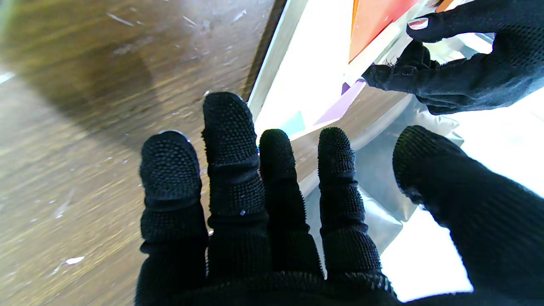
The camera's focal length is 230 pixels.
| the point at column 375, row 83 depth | 22.1 cm |
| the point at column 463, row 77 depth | 16.8 cm |
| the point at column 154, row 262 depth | 7.5 cm |
